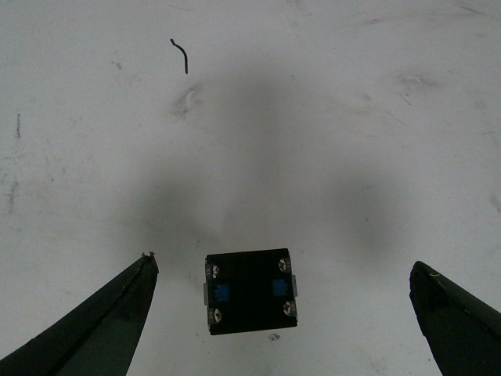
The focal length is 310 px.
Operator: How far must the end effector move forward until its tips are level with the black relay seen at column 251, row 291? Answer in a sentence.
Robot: The forward distance from the fingertips along the gripper's axis to the black relay seen at column 251, row 291 is 0.005 metres.
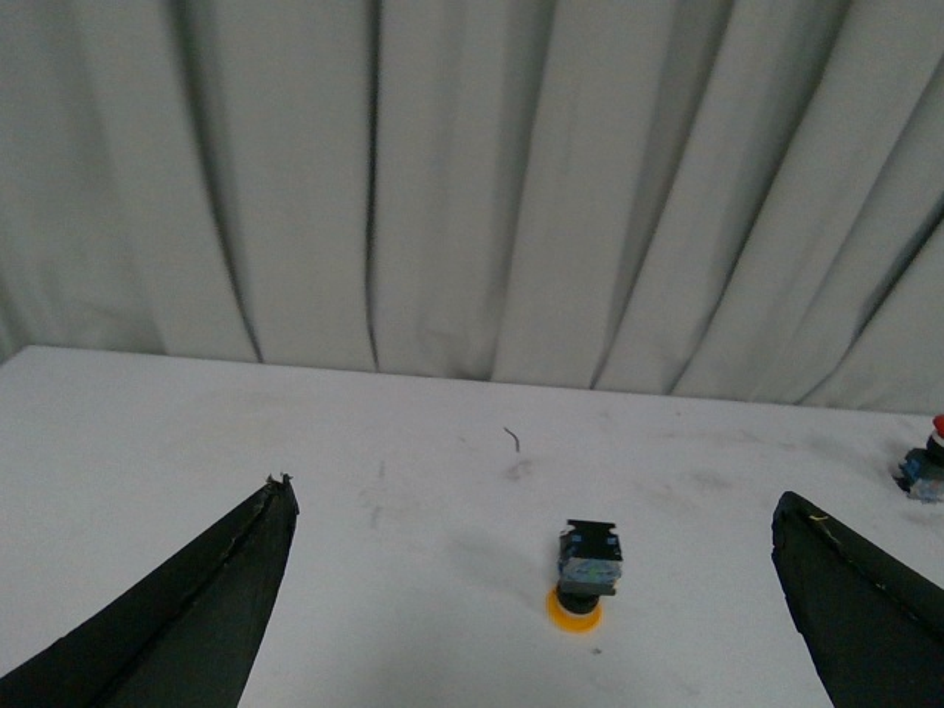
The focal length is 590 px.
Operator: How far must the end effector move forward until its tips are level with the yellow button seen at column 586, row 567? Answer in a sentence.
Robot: The forward distance from the fingertips along the gripper's axis to the yellow button seen at column 586, row 567 is 0.171 metres.
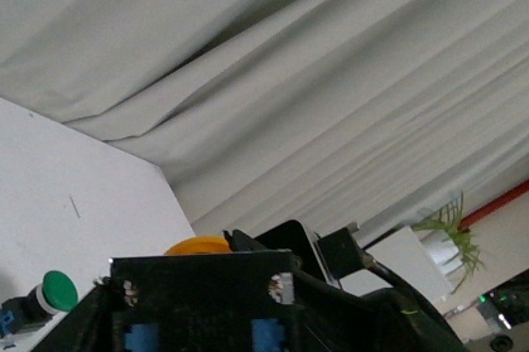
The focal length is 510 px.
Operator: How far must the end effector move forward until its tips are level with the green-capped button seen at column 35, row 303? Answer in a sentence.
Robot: The forward distance from the fingertips along the gripper's axis to the green-capped button seen at column 35, row 303 is 0.230 metres.
